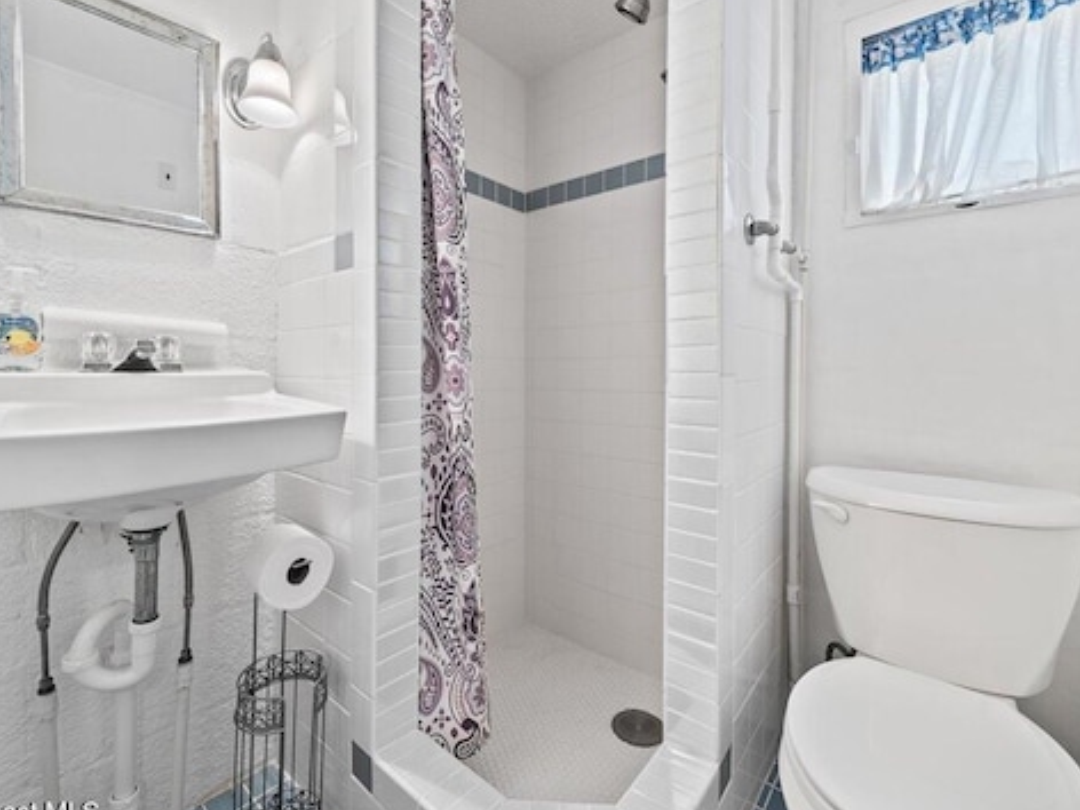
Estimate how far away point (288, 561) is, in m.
1.057
